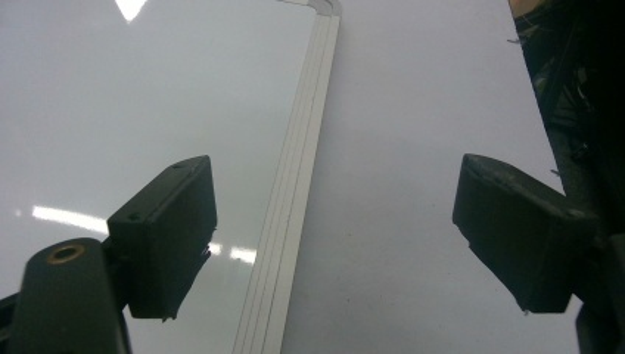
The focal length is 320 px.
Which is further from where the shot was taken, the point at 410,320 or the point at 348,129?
the point at 348,129

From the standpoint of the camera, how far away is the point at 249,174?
6.32 inches

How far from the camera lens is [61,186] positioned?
147 millimetres

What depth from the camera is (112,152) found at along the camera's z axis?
159 mm

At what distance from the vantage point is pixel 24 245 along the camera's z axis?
0.132m

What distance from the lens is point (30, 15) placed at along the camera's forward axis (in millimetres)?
199

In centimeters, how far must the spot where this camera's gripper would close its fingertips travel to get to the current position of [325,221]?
4.3

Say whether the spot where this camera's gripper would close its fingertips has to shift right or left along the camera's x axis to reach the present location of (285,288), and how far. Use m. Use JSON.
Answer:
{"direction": "left", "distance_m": 0.020}

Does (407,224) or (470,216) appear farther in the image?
(407,224)

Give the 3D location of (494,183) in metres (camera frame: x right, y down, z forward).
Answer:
(0.048, 0.002, 0.084)

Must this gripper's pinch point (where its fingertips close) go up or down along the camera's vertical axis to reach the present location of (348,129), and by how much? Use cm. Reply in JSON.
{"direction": "up", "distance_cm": 3.4}

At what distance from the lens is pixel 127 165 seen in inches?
6.13

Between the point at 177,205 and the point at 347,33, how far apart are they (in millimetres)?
200

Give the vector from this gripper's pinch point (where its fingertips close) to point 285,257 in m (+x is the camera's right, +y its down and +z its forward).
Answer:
(-0.020, 0.028, 0.027)

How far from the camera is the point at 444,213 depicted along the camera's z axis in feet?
0.530

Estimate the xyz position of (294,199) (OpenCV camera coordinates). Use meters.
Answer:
(-0.009, 0.011, 0.154)

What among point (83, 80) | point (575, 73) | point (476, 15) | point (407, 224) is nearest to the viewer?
point (407, 224)

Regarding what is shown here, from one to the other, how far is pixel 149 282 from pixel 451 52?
0.791 ft

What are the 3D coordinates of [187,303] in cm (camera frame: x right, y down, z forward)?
(-5.0, 5.1, 12.8)

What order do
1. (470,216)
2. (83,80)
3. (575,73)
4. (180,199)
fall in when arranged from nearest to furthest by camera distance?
(180,199) < (470,216) < (83,80) < (575,73)

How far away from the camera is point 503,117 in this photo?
0.663ft

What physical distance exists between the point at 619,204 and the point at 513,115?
107.6 cm

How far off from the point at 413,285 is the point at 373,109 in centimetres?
10.3

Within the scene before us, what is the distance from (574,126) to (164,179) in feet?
4.481

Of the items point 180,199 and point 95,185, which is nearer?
point 180,199

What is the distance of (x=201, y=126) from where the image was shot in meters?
0.173

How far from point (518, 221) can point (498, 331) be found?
0.084 metres
